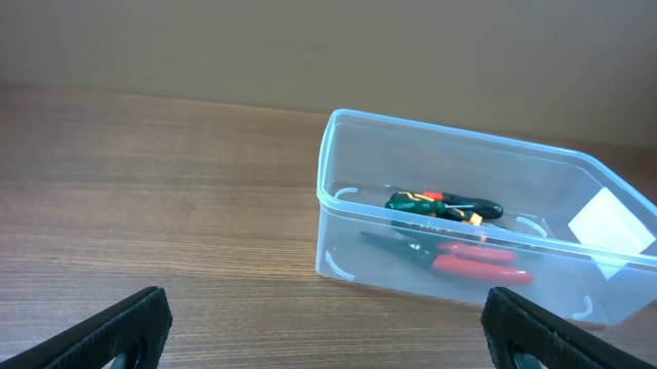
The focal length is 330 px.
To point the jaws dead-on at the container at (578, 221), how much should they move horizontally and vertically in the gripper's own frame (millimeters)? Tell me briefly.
It's 290mm to the right and 135mm down.

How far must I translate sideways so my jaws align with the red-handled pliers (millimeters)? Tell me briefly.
My estimate is 101mm to the right.

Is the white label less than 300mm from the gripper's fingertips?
No.

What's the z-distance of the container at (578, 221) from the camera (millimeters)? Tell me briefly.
Approximately 385mm.

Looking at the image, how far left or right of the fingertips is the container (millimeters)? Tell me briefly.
About 290mm to the right, I think.

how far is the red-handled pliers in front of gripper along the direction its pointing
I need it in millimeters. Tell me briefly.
Approx. 147mm.

